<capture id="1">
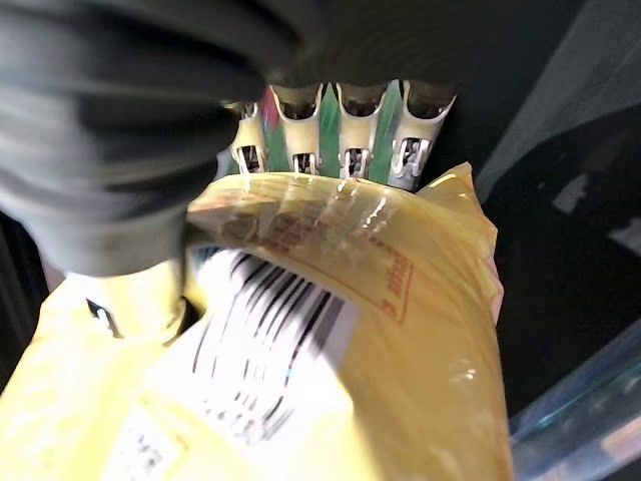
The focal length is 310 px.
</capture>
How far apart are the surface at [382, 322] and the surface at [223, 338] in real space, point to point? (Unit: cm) 3.6 cm
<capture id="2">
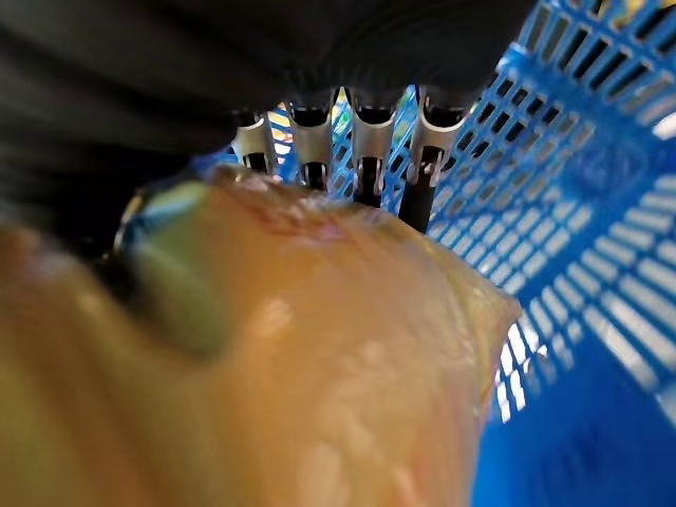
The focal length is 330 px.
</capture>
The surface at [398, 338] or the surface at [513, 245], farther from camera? The surface at [513, 245]
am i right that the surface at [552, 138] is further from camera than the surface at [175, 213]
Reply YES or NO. YES
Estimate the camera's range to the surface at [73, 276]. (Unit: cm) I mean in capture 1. 6.8 cm
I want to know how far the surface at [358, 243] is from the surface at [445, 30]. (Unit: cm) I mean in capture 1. 5.1 cm
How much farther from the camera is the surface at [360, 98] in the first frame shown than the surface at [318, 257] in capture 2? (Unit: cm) 4.5 cm
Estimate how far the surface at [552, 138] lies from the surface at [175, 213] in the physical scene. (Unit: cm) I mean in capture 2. 27.2 cm
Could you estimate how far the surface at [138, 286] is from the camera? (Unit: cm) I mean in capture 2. 6.3 cm
